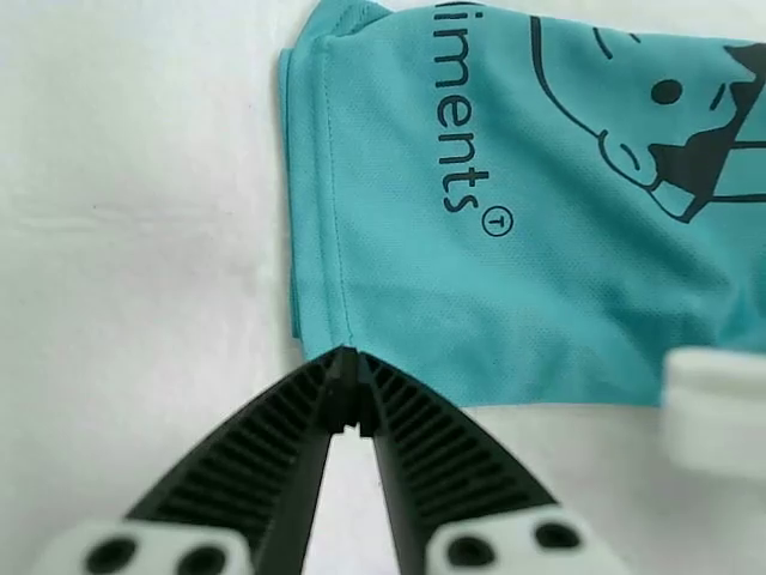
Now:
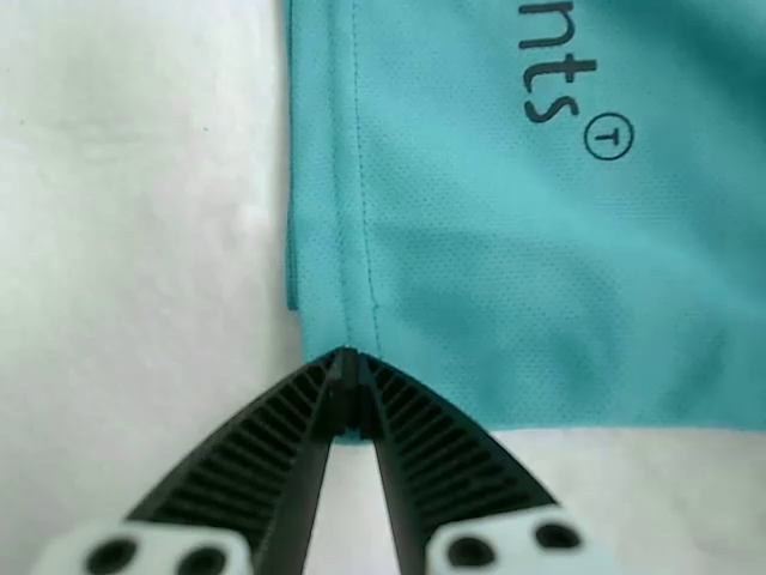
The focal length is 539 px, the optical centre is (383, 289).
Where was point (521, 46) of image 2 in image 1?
[440, 161]
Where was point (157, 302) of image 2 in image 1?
[198, 334]
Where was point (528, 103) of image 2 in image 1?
[446, 199]
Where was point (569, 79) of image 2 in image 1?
[471, 184]
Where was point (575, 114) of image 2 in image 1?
[475, 206]
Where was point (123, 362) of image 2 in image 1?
[175, 376]
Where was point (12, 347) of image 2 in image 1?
[92, 368]
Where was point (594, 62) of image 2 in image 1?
[487, 173]
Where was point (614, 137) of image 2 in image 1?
[501, 221]
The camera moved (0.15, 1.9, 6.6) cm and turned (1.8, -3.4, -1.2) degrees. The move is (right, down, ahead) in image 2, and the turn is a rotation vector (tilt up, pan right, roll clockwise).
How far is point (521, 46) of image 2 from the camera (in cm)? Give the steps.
In image 1: (440, 161)
Lens distortion: small
Corrected for the turn = (440, 161) rotated by (-1.8, 3.4, 1.2) degrees = (475, 179)
Disparity in y = 179 - 46 = 133 px
Pixels from centre = 179 - 289 = -110 px
Depth = (focal length × move down - pixels from centre × move ahead) / disparity = (539 × 1.9 - (-110) × 6.6) / 133 = (1024.1 - (-726)) / 133 = 1750.1 / 133 = 13.2 cm
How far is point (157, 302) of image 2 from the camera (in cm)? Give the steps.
In image 1: (198, 334)
Lens distortion: small
Corrected for the turn = (198, 334) rotated by (-1.8, 3.4, 1.2) degrees = (232, 347)
Disparity in x = 232 - 157 = 75 px
Pixels from centre = 232 - 383 = -151 px
Depth = (focal length × move right - pixels from centre × move ahead) / disparity = (539 × 0.15 - (-151) × 6.6) / 75 = (80.85 - (-996.6)) / 75 = 1077.45 / 75 = 14.4 cm
